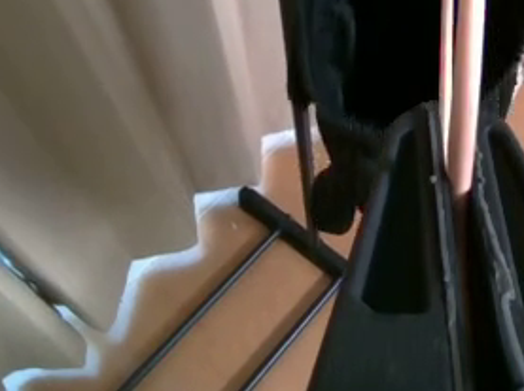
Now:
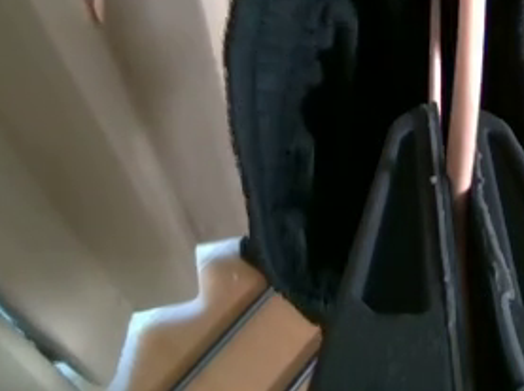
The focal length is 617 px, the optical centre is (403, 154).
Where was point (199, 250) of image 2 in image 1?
[197, 199]
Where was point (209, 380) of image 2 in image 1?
[208, 327]
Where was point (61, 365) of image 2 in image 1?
[61, 308]
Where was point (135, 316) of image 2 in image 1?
[134, 264]
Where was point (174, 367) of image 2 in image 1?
[175, 314]
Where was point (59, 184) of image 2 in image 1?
[56, 131]
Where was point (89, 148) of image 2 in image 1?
[86, 95]
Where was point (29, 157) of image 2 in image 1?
[24, 104]
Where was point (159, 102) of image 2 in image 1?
[157, 50]
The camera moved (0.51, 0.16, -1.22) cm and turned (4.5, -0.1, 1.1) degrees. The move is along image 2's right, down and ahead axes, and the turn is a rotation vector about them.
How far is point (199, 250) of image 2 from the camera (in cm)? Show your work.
Same point in image 1: (197, 199)
Lens distortion: small
Without the rotation = (197, 199) rotated by (-4.5, 0.1, -1.1) degrees = (198, 252)
Parallax in y = 252 - 250 = 2 px, too small to triangulate
Depth ~ 125.1 cm
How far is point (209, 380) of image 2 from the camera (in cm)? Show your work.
Same point in image 1: (208, 327)
Lens distortion: small
Without the rotation = (208, 327) rotated by (-4.5, 0.1, -1.1) degrees = (208, 384)
Parallax in y = 384 - 380 = 4 px, too small to triangulate
Depth ~ 112.4 cm
